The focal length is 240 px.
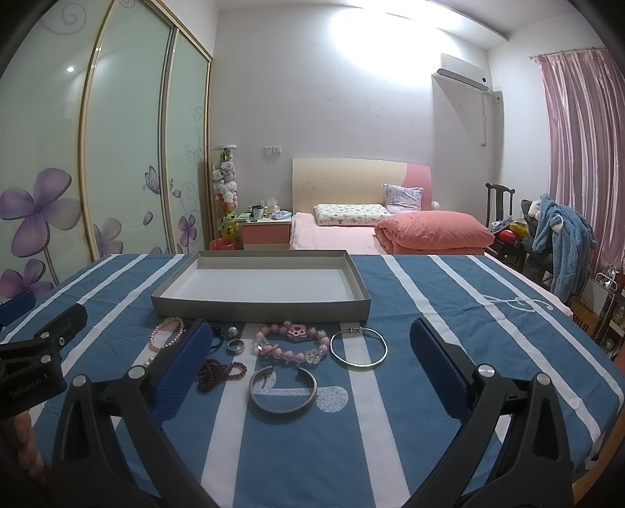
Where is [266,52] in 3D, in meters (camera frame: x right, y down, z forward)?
(-0.472, -2.108, 1.807)

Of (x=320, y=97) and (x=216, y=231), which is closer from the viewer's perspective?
(x=320, y=97)

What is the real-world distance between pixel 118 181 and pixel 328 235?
4.733ft

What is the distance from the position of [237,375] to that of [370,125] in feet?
8.188

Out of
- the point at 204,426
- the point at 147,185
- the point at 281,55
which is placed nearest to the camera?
the point at 204,426

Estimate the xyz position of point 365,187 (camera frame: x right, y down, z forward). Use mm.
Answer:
(534, -663, 2276)

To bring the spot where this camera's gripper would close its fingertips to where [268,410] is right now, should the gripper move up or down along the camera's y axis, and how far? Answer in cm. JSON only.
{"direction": "down", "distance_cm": 10.6}

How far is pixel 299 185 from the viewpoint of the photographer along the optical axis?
225.5 centimetres

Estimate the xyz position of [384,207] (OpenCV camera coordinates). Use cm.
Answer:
(72.2, -46.2, 225.6)

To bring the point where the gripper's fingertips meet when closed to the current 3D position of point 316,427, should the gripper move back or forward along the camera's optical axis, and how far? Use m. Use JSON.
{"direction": "forward", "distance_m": 0.042}

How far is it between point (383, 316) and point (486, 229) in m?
1.338

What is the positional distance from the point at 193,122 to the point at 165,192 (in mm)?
794

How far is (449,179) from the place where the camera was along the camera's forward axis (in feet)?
7.676

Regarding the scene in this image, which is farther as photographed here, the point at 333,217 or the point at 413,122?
the point at 413,122

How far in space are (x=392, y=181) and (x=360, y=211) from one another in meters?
0.565

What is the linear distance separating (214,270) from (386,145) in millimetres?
2311

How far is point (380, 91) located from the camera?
2.010 meters

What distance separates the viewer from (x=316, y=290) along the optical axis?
404 mm

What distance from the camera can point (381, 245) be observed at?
5.100ft

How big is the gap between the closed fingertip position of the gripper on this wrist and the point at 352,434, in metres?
0.128

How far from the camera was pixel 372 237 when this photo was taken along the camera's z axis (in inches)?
67.22

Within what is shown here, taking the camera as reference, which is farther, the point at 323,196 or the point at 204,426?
the point at 323,196

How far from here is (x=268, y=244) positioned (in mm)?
2153

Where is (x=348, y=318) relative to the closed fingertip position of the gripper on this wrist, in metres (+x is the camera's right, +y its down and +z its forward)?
(0.050, 0.050, 0.189)

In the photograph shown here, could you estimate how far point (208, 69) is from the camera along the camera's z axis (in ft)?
5.751

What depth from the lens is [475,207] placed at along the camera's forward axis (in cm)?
245.5

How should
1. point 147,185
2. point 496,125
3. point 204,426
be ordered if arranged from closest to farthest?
point 204,426, point 147,185, point 496,125
